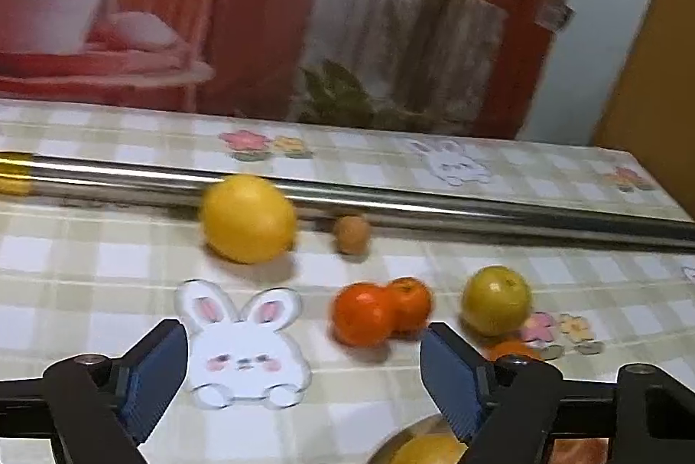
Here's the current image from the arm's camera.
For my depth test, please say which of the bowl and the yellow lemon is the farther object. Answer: The yellow lemon
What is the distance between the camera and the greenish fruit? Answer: 0.331 metres
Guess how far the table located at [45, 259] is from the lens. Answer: 0.330 metres
